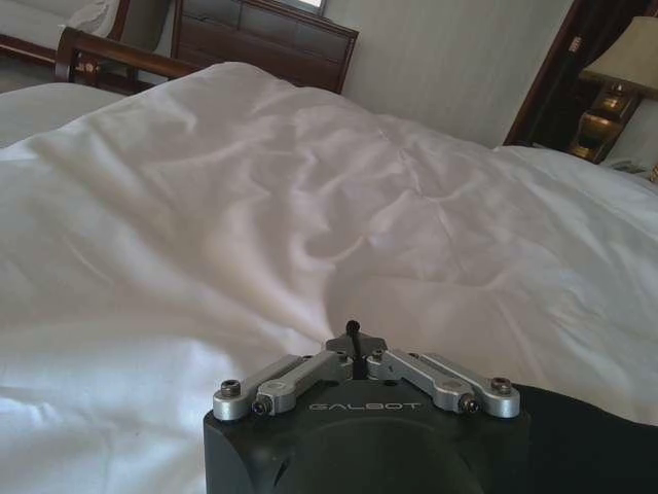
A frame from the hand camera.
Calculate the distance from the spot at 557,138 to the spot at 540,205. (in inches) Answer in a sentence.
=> The spot at 557,138 and the spot at 540,205 sit about 118.2 inches from each other.
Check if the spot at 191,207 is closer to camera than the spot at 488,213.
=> Yes.
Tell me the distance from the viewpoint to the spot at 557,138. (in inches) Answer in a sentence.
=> From where the picture was taken, the spot at 557,138 is about 131.9 inches away.
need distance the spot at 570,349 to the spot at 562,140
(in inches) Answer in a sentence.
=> The spot at 570,349 and the spot at 562,140 are 140.9 inches apart.
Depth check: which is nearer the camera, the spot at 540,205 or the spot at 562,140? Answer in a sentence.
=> Between the spot at 562,140 and the spot at 540,205, the nearer to the camera turns out to be the spot at 540,205.
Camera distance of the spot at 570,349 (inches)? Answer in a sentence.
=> The spot at 570,349 is at a depth of 14.6 inches.
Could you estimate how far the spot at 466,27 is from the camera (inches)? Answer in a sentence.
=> From the lens, the spot at 466,27 is about 122.8 inches away.
